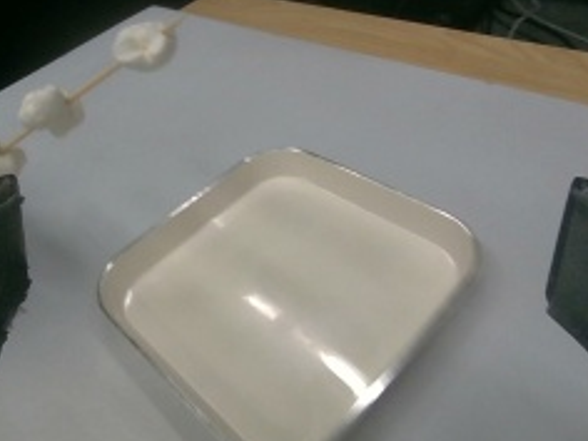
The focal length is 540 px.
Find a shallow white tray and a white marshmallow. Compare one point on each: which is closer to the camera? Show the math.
Shallow white tray: at (280, 295), depth ~ 27.2 cm
White marshmallow: at (51, 110), depth ~ 20.2 cm
Depths: 20.2 < 27.2
Answer: white marshmallow
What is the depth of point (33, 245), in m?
0.346
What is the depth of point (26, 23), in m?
1.002
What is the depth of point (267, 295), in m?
0.274
